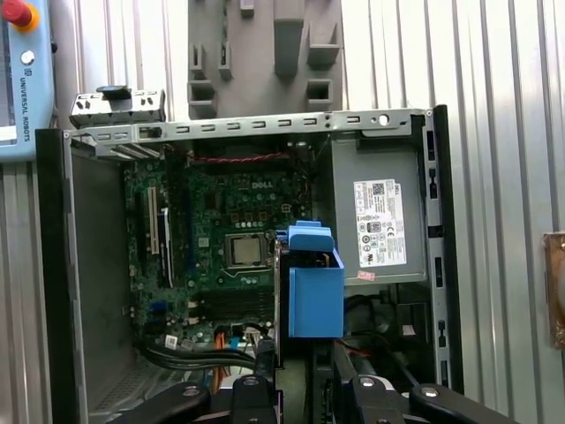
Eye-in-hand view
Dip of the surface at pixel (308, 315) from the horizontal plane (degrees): 3
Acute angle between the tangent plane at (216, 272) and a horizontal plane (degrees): 2
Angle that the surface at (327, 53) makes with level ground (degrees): 85
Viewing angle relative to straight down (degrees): 1
